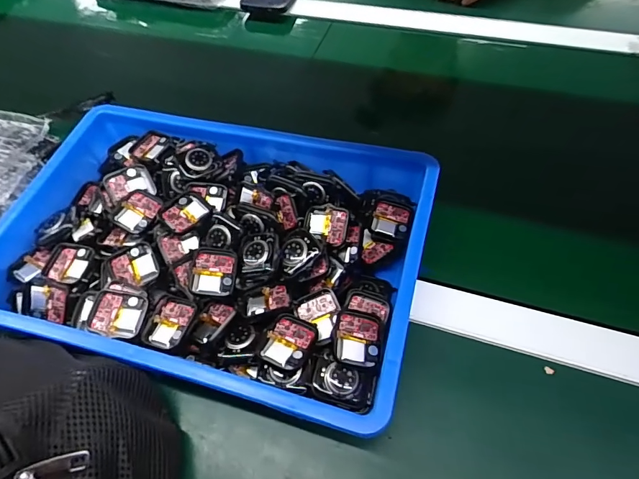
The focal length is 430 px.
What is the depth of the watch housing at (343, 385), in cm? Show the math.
Opposite edges: (311, 375), (373, 396)
Actual span: about 4.7 cm
Span in pixels = sqrt((373 - 311)^2 + (396 - 375)^2) = 65 px
Distance = focal length * actual span / span in pixels = 430 * 4.7 / 65 = 31.1 cm
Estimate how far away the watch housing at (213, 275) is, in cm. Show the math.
Opposite edges: (214, 250), (214, 296)
Actual span: about 3.9 cm
Span in pixels = 296 - 250 = 46 px
Distance = focal length * actual span / span in pixels = 430 * 3.9 / 46 = 36.5 cm
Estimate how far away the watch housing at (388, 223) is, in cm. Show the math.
Opposite edges: (371, 214), (410, 224)
Actual span: about 3.7 cm
Span in pixels = sqrt((410 - 371)^2 + (224 - 214)^2) = 40 px
Distance = focal length * actual span / span in pixels = 430 * 3.7 / 40 = 39.8 cm
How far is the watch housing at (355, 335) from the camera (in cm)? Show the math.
Opposite edges: (358, 312), (358, 366)
Actual span: about 4.0 cm
Span in pixels = 366 - 312 = 54 px
Distance = focal length * actual span / span in pixels = 430 * 4.0 / 54 = 31.9 cm
